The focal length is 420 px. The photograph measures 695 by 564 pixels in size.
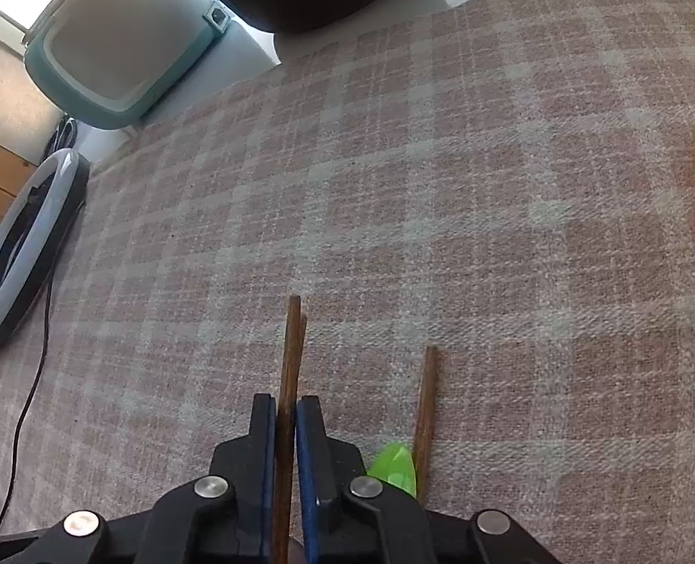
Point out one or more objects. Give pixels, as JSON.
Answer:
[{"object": "paired chopsticks", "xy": [292, 347]}]

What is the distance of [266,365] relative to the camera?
0.160 m

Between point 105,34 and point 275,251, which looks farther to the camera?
point 105,34

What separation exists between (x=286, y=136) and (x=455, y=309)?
5.34 inches

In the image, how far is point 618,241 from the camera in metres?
0.115

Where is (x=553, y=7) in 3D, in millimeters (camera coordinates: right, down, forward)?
(115, -142, 163)

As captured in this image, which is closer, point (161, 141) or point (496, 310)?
point (496, 310)

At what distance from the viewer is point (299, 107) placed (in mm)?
220

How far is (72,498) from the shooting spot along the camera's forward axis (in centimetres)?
18.3

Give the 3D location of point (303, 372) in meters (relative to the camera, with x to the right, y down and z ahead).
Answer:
(-0.016, 0.033, 0.151)

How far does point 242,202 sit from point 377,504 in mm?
171

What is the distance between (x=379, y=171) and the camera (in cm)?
17.3

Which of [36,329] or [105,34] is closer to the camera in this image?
[105,34]

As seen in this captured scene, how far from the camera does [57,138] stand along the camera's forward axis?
1.599 ft

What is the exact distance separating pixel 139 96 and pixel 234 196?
0.208 m

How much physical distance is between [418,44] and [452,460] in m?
0.197

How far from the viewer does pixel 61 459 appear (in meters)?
0.202

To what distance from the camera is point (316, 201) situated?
0.601 ft
